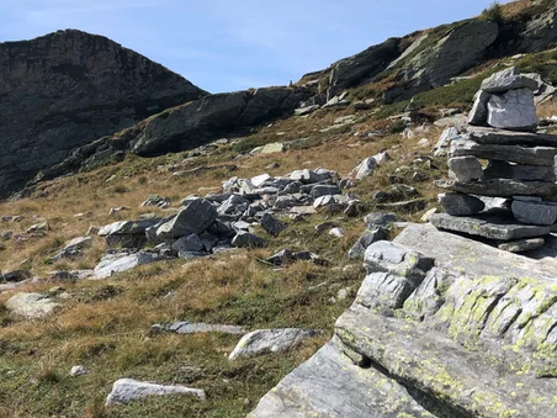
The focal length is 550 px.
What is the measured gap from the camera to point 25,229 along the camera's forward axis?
2425 centimetres

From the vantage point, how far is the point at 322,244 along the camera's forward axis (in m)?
14.1

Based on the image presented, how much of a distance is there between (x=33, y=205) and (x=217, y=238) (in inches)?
753

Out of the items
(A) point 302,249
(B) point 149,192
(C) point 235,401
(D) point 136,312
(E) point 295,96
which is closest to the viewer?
(C) point 235,401

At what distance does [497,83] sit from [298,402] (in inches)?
213

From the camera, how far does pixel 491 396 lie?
5138mm

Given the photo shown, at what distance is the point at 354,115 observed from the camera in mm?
42551

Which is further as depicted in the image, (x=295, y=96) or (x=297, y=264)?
(x=295, y=96)

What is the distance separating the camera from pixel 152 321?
11200 mm

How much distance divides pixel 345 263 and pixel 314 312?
7.97 ft

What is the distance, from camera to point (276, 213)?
58.5 feet

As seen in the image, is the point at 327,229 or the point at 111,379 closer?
the point at 111,379

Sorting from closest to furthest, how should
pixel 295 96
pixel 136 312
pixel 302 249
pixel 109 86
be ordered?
pixel 136 312 → pixel 302 249 → pixel 295 96 → pixel 109 86

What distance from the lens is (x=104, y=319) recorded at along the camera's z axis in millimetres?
11392

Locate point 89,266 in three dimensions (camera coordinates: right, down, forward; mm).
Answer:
(-5466, 1625, 16512)

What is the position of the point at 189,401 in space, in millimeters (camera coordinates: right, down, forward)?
(-1197, 2578, 7874)

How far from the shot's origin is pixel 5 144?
238ft

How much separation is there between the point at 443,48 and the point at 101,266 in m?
39.5

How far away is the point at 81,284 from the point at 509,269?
11.1m

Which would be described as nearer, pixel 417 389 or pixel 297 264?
pixel 417 389

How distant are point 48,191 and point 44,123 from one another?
121ft

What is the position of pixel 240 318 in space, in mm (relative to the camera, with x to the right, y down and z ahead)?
(-696, 2049, 10776)

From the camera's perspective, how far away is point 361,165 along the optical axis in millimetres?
20968
